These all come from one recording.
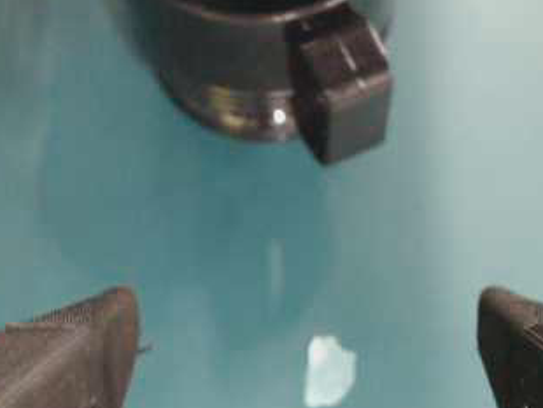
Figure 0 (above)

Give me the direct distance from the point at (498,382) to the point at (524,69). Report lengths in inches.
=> 7.0 inches
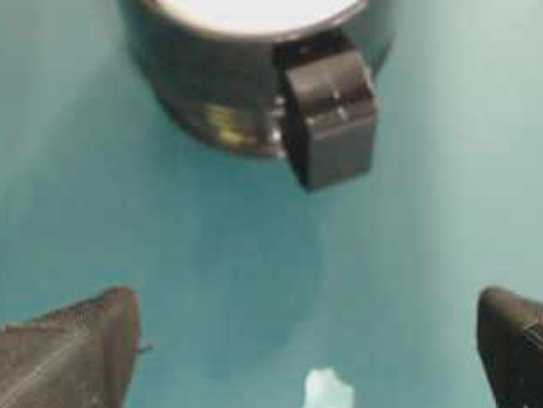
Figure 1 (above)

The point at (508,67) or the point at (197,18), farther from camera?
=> The point at (508,67)
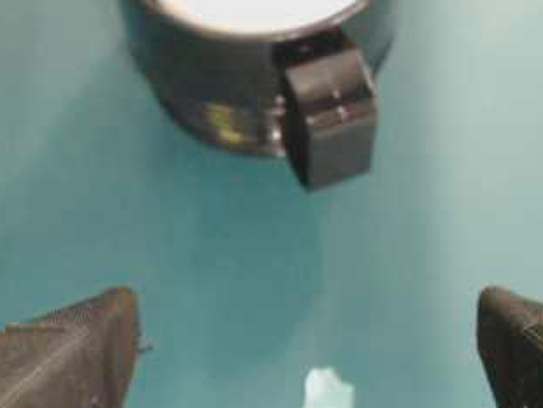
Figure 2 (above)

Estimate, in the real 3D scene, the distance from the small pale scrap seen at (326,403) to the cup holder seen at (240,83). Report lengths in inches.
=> 3.2 inches
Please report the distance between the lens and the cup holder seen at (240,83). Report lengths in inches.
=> 10.0 inches
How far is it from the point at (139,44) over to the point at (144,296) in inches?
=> 2.5 inches
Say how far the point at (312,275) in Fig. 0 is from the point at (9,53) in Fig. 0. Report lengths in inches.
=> 4.3 inches
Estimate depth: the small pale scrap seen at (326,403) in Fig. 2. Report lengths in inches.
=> 10.7 inches
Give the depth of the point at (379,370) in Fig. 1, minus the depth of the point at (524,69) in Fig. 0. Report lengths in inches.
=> -1.7 inches
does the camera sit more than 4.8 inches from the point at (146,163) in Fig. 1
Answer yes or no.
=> Yes
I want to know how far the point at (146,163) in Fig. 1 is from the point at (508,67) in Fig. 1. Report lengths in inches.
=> 4.1 inches
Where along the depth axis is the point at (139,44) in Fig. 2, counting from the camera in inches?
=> 10.5 inches
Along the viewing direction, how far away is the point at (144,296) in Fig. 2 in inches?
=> 11.2 inches
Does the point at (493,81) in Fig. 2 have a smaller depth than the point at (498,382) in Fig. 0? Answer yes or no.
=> No
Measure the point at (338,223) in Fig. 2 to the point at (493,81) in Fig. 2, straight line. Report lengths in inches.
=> 2.4 inches
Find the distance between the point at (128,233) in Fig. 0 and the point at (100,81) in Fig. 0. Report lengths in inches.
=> 1.9 inches
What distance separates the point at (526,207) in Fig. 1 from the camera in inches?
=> 11.5 inches
